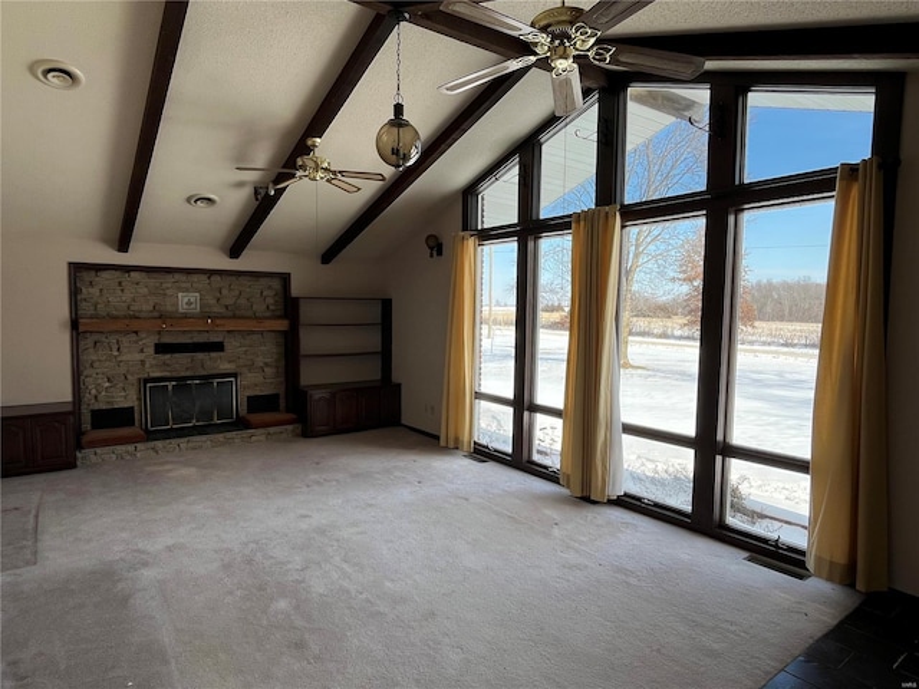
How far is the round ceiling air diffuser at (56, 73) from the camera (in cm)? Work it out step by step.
Endpoints: (30, 66), (82, 83)
Physical size ≈ 35.3 cm
Size in pixels = √((82 − 30)² + (83 − 66)²) = 55 px
Focal length ≈ 530 px
Distance from the camera = focal length × physical size / size in pixels = 530 × 35.3 / 55 = 340.2 cm
